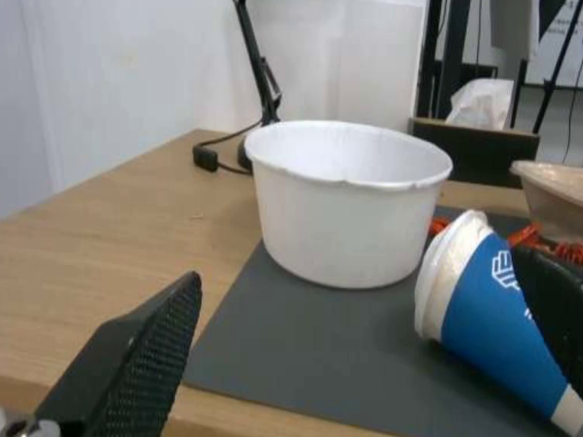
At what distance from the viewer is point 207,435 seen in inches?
9.42

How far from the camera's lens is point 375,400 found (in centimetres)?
25.4

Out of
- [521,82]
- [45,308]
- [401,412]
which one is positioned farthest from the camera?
[521,82]

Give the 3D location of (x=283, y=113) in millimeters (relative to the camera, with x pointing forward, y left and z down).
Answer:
(846, 17, -175)

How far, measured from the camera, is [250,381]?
0.881 ft

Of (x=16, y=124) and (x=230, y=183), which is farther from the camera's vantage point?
(x=16, y=124)

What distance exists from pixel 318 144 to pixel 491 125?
15.20 inches

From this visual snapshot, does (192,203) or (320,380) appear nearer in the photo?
(320,380)

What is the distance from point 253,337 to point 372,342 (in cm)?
9.9

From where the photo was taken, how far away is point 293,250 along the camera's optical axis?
1.205 ft

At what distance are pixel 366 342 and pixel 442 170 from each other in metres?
0.186

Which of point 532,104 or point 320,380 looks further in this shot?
point 532,104

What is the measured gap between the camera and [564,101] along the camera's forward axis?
7.912 ft

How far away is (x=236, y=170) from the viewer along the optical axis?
25.89 inches

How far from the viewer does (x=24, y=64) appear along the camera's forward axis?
93.5 centimetres

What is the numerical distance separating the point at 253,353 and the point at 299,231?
0.332ft

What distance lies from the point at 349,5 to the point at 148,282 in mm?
538

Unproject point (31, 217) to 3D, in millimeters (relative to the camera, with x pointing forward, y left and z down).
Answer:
(492, 324, 0)

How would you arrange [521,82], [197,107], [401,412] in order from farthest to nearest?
[521,82] → [197,107] → [401,412]

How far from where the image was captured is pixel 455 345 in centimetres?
25.8

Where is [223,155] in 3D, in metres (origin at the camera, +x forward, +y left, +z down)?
(0.749, 0.132, -0.091)

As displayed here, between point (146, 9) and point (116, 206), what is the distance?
477mm

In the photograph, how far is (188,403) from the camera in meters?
0.253
